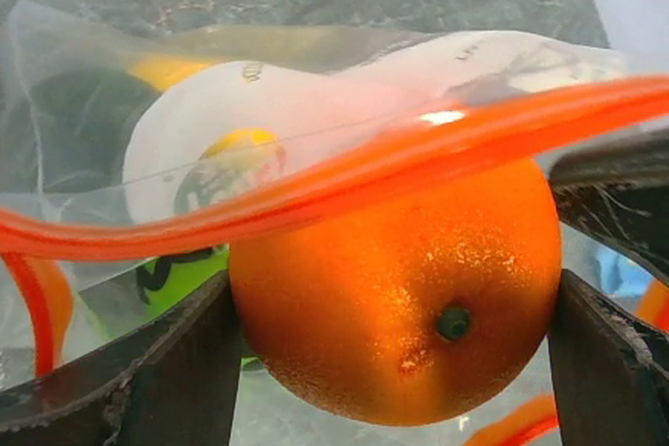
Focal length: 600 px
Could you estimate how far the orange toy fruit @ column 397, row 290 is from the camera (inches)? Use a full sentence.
The distance between the lens and the orange toy fruit @ column 397, row 290 is 4.3 inches.
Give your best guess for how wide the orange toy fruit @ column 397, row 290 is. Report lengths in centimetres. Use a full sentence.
The real-world width of the orange toy fruit @ column 397, row 290 is close to 6.4 centimetres.
